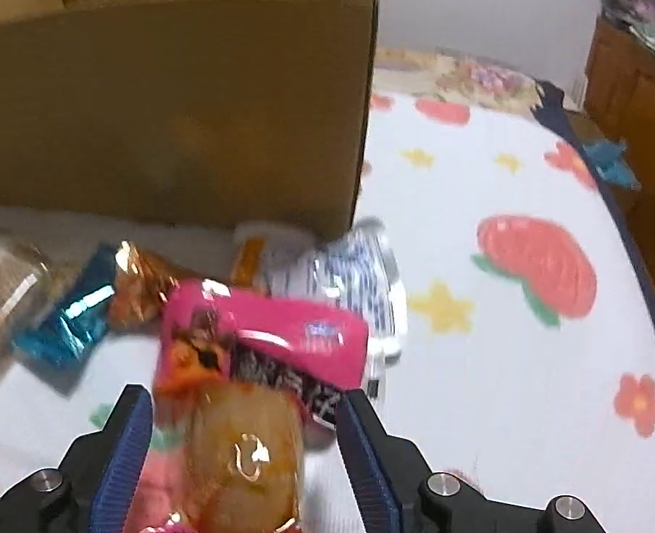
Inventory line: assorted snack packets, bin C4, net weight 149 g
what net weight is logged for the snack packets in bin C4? The logged net weight is 149 g.
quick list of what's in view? Cardboard box, several shiny wrapped packets, patterned tablecloth, wooden furniture, gripper jaws
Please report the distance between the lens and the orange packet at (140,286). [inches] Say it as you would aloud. Seven inches
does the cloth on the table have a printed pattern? Yes, it's printed with fruit, flowers and stars.
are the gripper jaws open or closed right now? The jaws are open.
